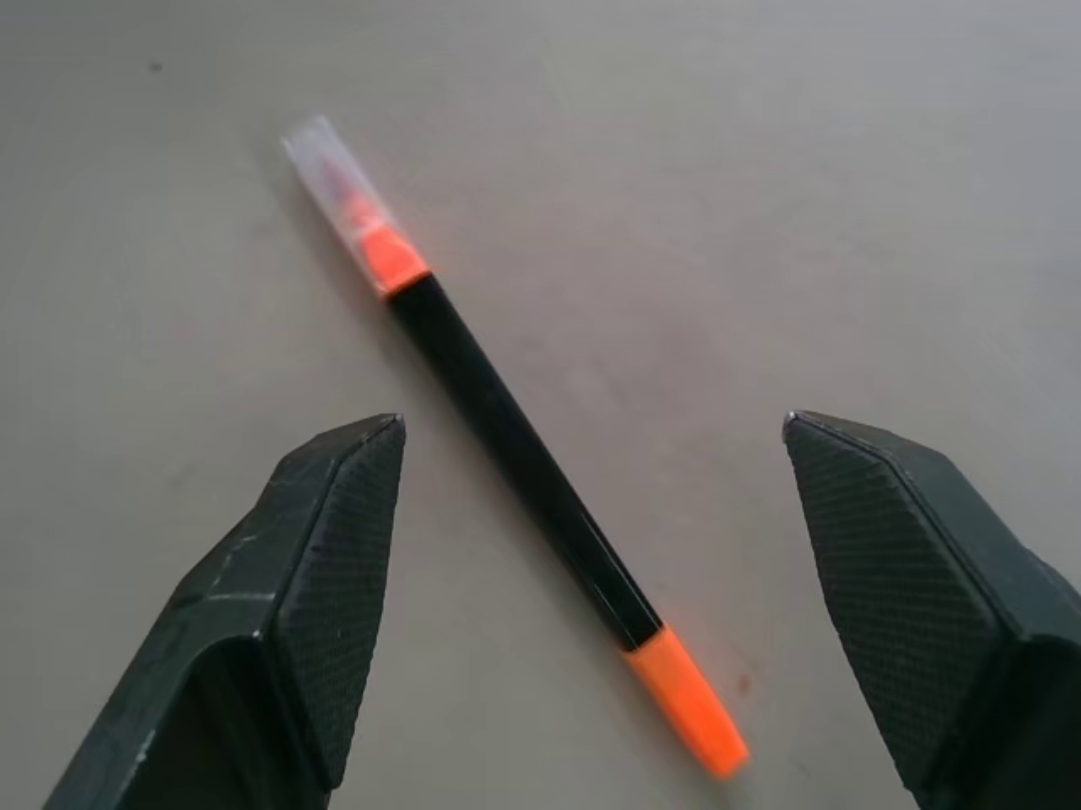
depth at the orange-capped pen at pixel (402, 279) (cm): 13.4
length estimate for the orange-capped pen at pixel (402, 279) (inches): 6.1
